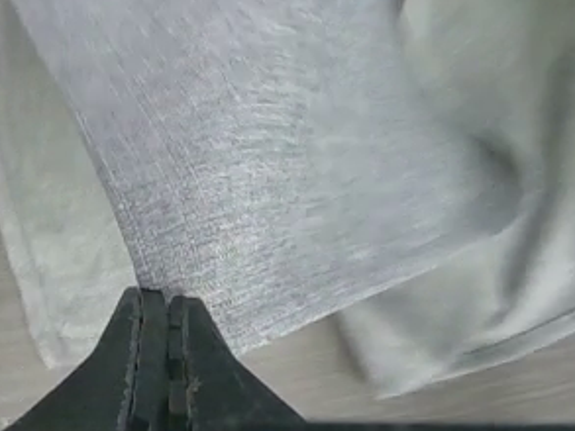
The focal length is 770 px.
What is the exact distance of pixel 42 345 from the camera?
0.33 meters

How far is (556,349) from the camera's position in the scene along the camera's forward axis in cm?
43.8

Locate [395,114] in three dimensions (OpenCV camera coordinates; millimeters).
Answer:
(46, -44, 342)

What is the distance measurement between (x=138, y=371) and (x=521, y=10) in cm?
33.2

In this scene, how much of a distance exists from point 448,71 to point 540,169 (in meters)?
0.07

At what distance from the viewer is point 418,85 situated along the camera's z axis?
35.8 cm

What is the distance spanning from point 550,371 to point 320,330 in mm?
138

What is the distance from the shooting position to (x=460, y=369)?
412 mm

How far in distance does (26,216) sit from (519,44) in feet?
0.80

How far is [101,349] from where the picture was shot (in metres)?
0.11

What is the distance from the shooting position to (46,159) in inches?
12.84

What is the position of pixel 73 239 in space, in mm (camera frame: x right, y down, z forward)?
(-95, 11, 333)

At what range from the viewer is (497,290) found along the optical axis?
402 millimetres

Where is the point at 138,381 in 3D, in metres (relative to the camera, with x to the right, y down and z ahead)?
(-0.019, 0.021, 0.097)

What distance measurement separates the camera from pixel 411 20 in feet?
1.18

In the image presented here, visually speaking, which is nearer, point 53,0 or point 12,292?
point 53,0

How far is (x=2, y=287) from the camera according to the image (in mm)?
327

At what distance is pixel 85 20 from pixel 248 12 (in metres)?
0.07

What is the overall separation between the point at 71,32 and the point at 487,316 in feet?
0.82
